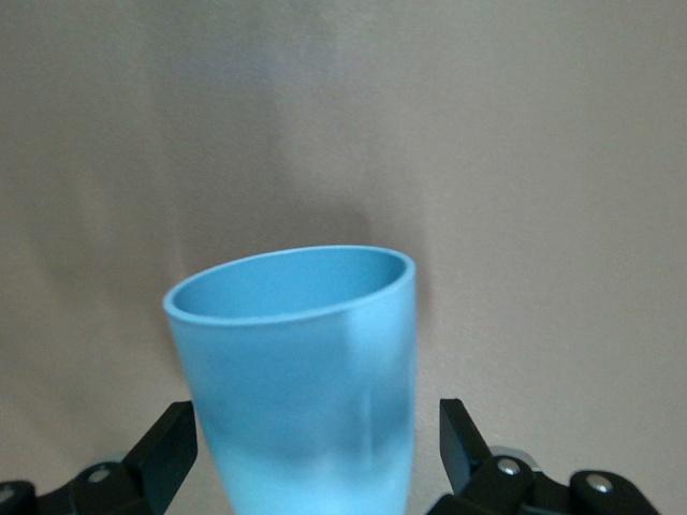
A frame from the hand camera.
Is the point at x=242, y=430 nearer than 300 mm to the camera or not?
[A] Yes
[B] No
Answer: [A] Yes
distance camera the cup at x=302, y=355
[A] 56 mm
[B] 115 mm
[C] 27 mm
[D] 13 mm
Answer: [B] 115 mm
Let me check the distance from the cup at x=302, y=355 to the point at x=333, y=291.
[A] 40 mm
[B] 56 mm
Answer: [B] 56 mm
Please tell me the depth of the point at x=284, y=358 as seen from the camera.
[A] 733 mm
[B] 395 mm
[C] 114 mm
[D] 212 mm
Answer: [C] 114 mm
The point at x=333, y=291 and the point at x=583, y=499: which of them is farther from the lens?
[A] the point at x=583, y=499
[B] the point at x=333, y=291
Answer: [B] the point at x=333, y=291
How far off is the point at x=48, y=144 from whoever took this picture?
[A] 448 mm
[B] 161 mm
[C] 318 mm
[D] 226 mm
Answer: [B] 161 mm
Depth reading at the point at x=171, y=157?
[A] 275 mm
[B] 454 mm
[C] 750 mm
[D] 167 mm
Answer: [D] 167 mm
please estimate depth for the point at x=668, y=99
[A] 112 mm
[B] 187 mm
Answer: [B] 187 mm
